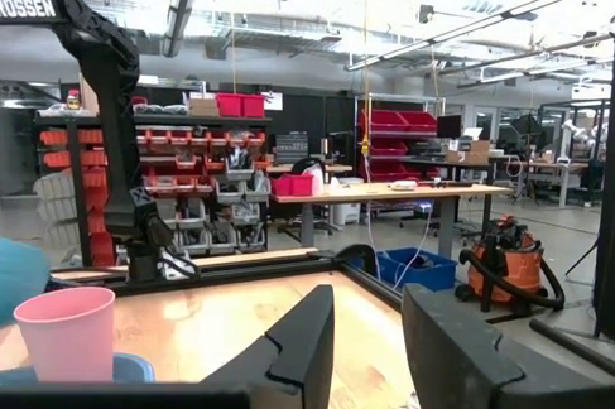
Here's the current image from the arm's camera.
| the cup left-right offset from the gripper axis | Left: 24cm |
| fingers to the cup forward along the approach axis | 20cm |
